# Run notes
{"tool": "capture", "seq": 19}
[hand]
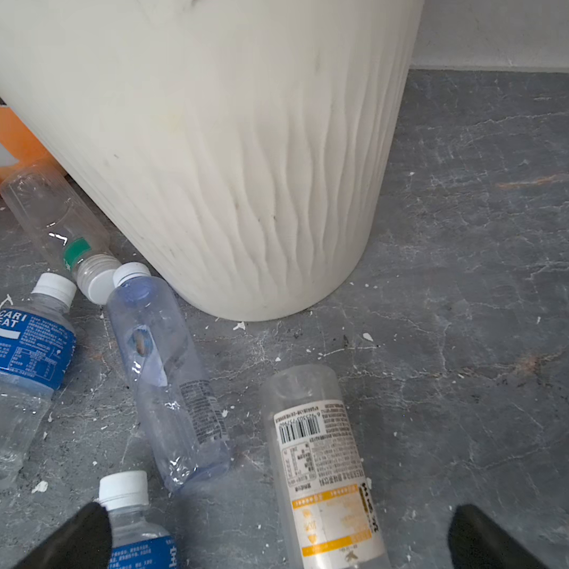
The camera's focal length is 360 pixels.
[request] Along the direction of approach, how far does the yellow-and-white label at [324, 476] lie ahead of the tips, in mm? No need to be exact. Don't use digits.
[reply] eighty-four millimetres
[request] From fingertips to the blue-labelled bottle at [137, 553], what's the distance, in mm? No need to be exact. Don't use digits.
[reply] one hundred sixty-one millimetres
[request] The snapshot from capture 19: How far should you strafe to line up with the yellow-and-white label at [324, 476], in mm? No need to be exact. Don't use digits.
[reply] right by twenty-seven millimetres
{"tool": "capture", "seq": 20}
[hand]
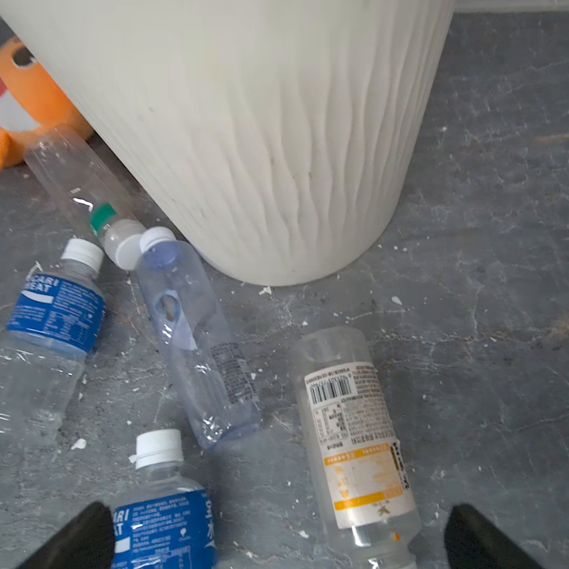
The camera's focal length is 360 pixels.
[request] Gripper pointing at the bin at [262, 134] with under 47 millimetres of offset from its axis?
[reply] no
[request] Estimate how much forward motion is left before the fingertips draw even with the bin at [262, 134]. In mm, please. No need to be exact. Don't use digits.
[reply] one hundred eighteen millimetres
